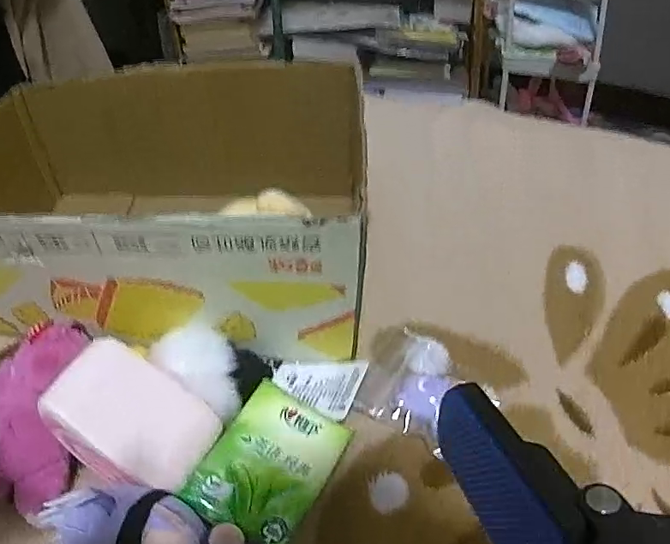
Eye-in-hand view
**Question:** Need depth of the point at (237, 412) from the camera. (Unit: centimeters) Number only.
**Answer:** 25.6

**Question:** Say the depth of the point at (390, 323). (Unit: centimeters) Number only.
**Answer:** 32.2

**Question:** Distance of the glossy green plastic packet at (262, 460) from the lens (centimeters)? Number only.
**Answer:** 22.7

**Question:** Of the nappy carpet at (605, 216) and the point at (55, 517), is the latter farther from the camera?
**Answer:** no

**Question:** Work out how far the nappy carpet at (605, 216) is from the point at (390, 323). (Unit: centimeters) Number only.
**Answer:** 21.1

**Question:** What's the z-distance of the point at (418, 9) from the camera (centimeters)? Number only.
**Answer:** 106.0

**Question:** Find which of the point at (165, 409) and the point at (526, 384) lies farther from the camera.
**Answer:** point at (526, 384)

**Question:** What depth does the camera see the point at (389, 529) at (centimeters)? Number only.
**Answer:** 23.7

